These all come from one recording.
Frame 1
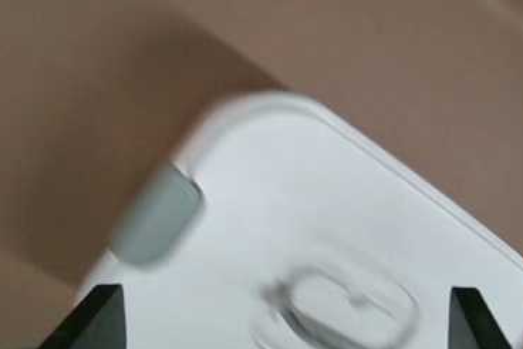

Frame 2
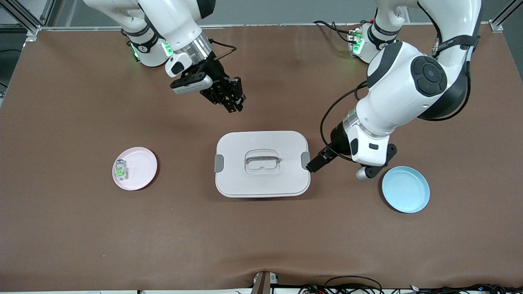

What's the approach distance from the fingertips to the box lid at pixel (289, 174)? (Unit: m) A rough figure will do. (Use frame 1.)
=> 0.20 m
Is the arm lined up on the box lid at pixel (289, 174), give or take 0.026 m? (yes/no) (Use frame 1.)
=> Yes
